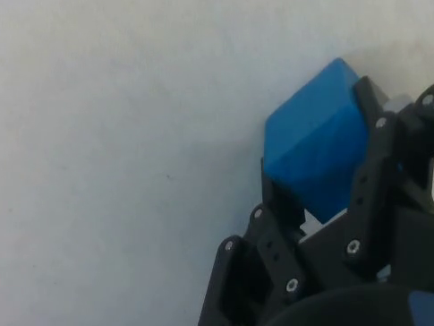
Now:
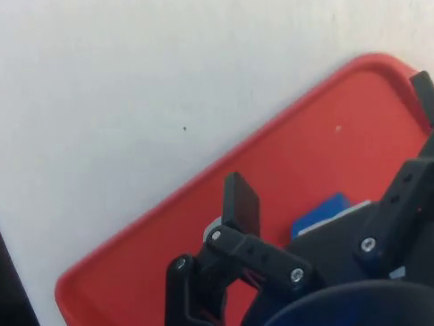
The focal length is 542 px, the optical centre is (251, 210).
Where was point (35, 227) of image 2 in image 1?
out of view
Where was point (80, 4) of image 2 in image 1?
out of view
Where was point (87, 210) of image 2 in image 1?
out of view
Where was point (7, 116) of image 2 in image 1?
out of view
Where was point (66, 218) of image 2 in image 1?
out of view
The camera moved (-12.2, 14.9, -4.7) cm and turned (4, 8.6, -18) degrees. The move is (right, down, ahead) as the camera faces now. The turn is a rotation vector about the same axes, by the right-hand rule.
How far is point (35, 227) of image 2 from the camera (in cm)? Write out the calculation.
In image 1: out of view, so can't triangulate
Estimated depth: about 46.7 cm
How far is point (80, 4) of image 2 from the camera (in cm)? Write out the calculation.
In image 1: out of view, so can't triangulate
Estimated depth: about 37.2 cm
